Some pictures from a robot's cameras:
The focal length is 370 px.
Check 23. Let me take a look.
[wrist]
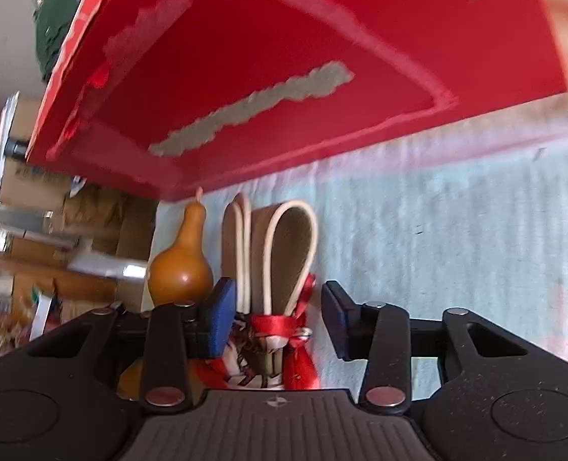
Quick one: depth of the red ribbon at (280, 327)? 131 mm.
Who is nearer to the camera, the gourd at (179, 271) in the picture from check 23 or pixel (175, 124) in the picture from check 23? Pixel (175, 124) in the picture from check 23.
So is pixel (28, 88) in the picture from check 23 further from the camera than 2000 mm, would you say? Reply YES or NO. NO.
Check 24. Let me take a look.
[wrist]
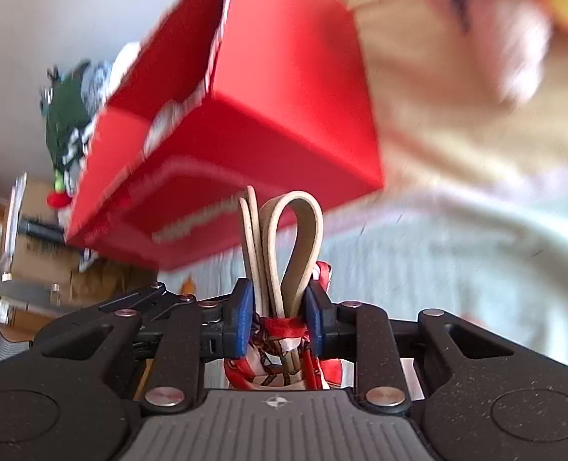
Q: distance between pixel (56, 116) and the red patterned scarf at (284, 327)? 849 mm.
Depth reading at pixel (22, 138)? 1246 mm.
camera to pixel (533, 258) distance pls 147 mm.
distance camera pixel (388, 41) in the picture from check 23 93 mm.
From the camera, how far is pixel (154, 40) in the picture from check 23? 97 mm.
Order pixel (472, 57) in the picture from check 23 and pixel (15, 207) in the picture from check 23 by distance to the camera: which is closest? Pixel (472, 57) in the picture from check 23.
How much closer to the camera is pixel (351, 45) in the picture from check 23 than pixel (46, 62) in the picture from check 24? 746 mm.
